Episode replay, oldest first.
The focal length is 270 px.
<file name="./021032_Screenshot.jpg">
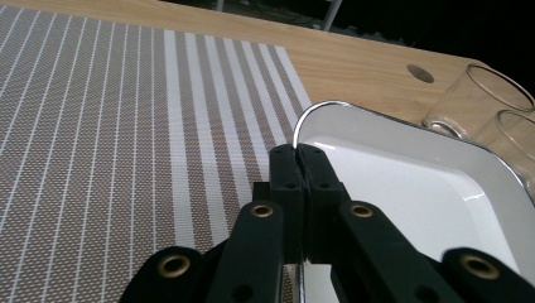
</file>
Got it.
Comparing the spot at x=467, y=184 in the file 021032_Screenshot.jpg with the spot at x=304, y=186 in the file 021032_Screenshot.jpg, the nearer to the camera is the spot at x=304, y=186 in the file 021032_Screenshot.jpg.
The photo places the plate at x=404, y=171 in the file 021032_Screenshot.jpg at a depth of 18.6 cm.
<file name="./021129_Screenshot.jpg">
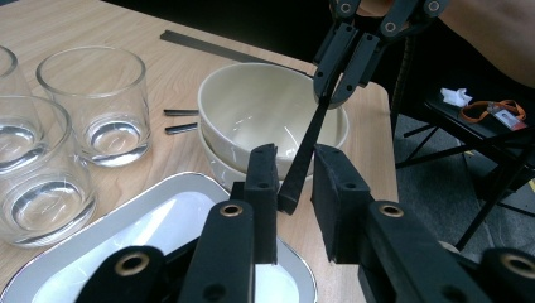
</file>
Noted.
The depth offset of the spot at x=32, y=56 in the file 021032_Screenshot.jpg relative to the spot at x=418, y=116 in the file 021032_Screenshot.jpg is -11.9 cm.
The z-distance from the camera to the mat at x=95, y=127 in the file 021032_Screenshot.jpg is 20.7 cm.
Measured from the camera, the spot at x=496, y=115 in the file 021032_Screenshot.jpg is 22.6 cm away.
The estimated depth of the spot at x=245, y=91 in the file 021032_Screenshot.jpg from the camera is 28.4 cm.
